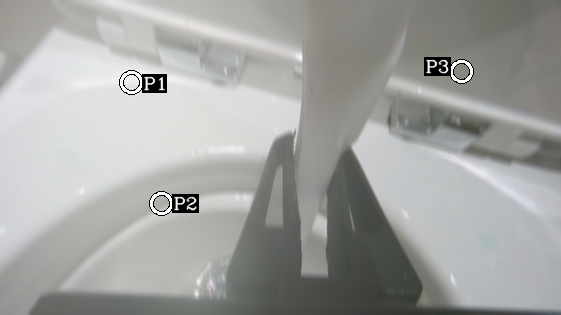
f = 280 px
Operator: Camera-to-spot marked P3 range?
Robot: around 0.163m
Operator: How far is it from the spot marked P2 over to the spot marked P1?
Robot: around 0.091m
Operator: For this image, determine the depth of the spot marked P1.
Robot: around 0.200m
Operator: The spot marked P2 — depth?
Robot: around 0.213m
